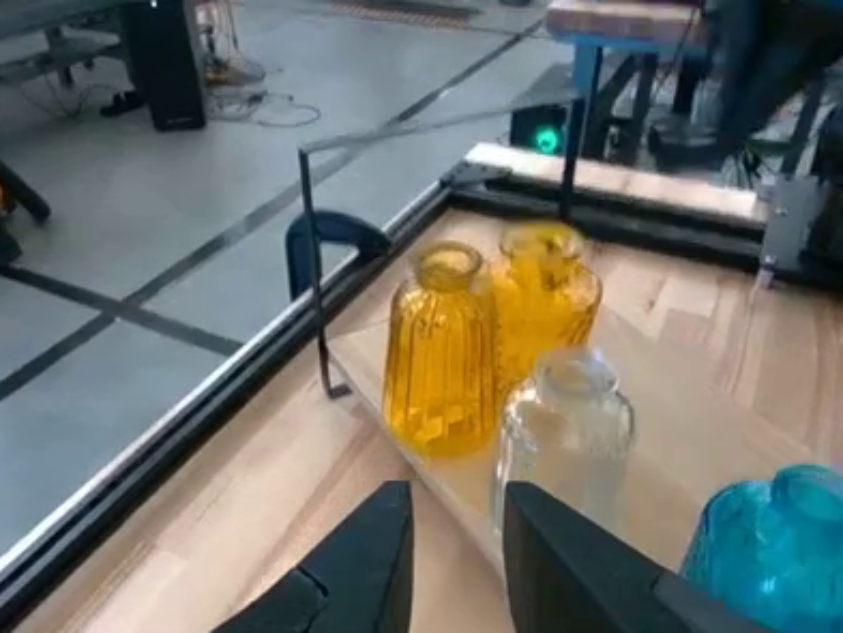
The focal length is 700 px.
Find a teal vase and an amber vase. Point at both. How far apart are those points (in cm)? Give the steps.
Teal vase: at (788, 556), depth ≈ 22.4 cm
Amber vase: at (438, 357), depth ≈ 35.9 cm
Offset across the image ≈ 12.8 cm
Depth offset = 35.9 - 22.4 = 13.5 cm
Distance = √(offset across the image² + depth offset²) = √(12.8² + 13.5²) = 18.6 cm
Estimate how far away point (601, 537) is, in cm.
8.4
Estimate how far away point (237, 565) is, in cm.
38.9
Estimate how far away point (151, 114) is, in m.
3.360
